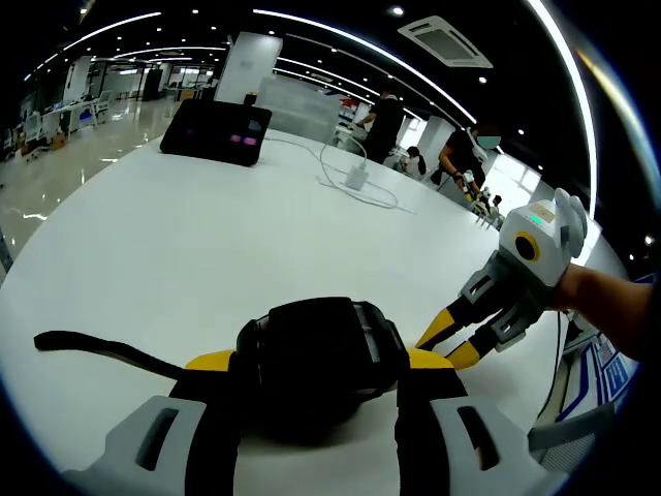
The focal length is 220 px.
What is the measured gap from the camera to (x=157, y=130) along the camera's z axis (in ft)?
9.035

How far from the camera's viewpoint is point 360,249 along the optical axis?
1.020 ft

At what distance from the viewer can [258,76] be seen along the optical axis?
345.4 centimetres

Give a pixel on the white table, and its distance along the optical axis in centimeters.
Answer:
[207, 226], 22.7 centimeters

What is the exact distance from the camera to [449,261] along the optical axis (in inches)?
16.20

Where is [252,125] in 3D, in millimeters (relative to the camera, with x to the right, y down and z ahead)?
(-155, -270, 397)

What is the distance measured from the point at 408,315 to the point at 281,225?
19.5 centimetres

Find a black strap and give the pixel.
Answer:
(103,348)

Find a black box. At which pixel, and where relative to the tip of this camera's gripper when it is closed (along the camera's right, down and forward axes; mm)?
(215, 132), offset (-232, -307, 253)

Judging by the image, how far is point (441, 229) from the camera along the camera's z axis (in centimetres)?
57.4

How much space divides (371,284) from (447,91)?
18.740ft

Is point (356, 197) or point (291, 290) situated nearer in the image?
point (291, 290)

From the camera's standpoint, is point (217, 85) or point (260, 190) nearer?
point (260, 190)

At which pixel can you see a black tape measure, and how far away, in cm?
[310,335], 8.0 cm

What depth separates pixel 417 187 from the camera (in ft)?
3.323

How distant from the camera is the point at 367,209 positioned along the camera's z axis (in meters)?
0.451

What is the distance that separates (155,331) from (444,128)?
7111 millimetres

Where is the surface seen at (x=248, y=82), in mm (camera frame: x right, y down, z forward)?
(-1631, -3621, 3437)

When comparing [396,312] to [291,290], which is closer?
[291,290]

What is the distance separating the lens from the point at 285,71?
186.74 inches

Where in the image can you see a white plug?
(356, 178)

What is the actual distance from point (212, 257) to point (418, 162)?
332.1 centimetres
